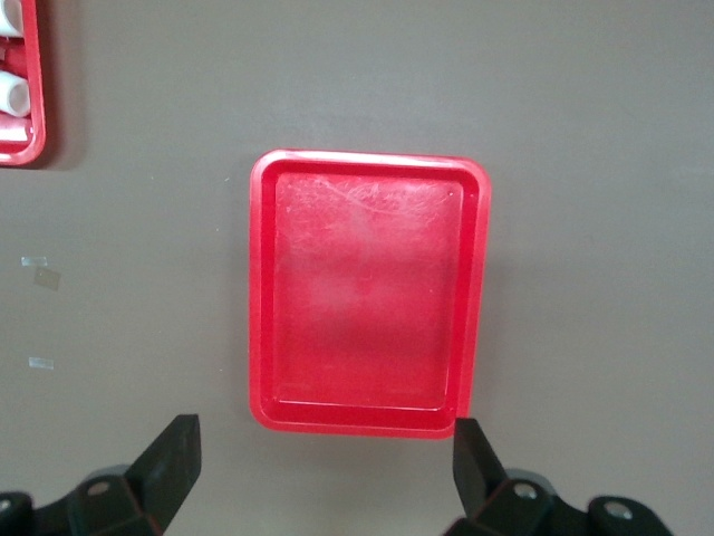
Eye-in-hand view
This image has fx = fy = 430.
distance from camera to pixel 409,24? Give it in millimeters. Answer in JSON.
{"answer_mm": 468}
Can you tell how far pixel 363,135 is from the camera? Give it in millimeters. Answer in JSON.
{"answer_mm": 489}
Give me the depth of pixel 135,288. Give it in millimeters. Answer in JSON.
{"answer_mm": 525}
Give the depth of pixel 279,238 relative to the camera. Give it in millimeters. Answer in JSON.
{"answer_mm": 510}
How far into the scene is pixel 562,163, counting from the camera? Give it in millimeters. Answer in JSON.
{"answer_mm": 490}
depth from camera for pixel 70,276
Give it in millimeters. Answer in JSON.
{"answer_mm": 524}
